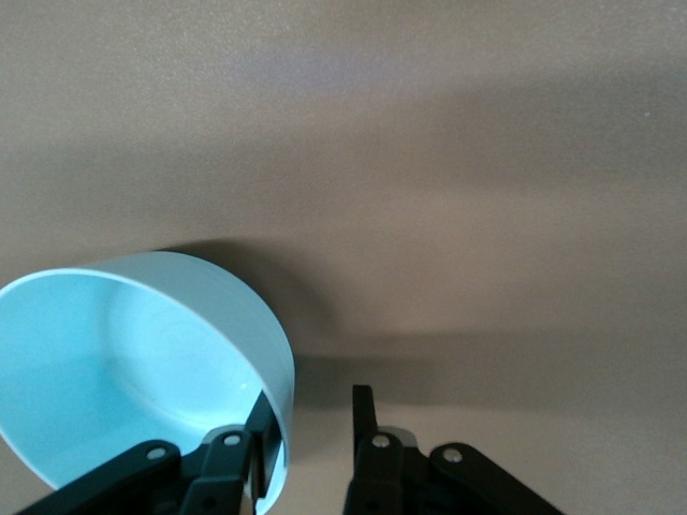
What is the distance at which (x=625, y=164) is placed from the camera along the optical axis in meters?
0.127

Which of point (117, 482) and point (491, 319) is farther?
point (491, 319)

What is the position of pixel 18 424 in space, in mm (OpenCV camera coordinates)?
(-131, 66, 165)

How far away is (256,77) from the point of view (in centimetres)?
13.7

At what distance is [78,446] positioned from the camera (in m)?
0.178

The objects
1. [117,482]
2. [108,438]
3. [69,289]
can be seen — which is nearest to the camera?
[117,482]

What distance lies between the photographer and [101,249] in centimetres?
17.4

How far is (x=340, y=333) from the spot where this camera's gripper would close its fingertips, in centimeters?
3.1

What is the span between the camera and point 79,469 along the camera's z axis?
0.576 feet

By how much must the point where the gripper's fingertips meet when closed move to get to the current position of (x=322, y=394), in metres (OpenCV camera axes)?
(0.000, 0.000, 0.018)

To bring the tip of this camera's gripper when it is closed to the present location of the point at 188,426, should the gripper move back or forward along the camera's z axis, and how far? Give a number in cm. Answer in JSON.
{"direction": "forward", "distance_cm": 3.6}

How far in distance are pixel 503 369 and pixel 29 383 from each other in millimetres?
190

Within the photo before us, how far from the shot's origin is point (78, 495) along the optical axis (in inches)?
3.74

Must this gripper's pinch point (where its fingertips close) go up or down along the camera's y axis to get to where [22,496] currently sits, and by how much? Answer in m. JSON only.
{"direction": "down", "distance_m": 0.087}

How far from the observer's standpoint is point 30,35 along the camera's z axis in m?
0.145

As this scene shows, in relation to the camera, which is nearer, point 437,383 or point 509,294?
point 509,294

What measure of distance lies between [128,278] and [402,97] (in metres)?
0.099

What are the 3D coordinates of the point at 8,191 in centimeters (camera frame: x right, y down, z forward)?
(-14.1, -2.8, 17.1)

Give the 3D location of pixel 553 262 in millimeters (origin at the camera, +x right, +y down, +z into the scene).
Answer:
(71, 1, 142)

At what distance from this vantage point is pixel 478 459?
10.7 cm

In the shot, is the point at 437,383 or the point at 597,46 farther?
the point at 437,383

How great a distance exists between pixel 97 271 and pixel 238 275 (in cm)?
5.5

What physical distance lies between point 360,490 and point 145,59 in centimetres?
14.8

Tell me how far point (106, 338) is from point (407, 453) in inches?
5.79

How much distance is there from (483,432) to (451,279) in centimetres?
7.3

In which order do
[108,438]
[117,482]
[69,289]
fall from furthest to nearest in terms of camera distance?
[108,438]
[69,289]
[117,482]

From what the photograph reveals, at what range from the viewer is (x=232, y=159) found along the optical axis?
5.85 inches
